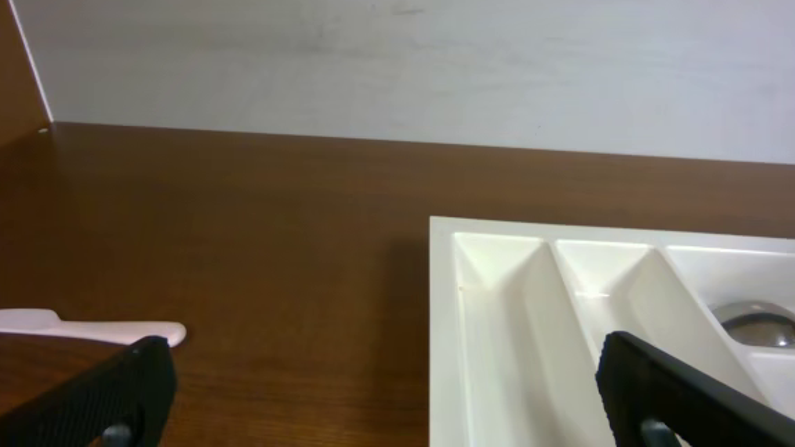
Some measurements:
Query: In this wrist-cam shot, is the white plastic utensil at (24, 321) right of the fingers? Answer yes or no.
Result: no
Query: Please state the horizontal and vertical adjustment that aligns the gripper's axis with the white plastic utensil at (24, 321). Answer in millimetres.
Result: left: 264 mm, down: 148 mm
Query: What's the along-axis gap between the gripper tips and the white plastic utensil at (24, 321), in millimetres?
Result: approx. 177 mm
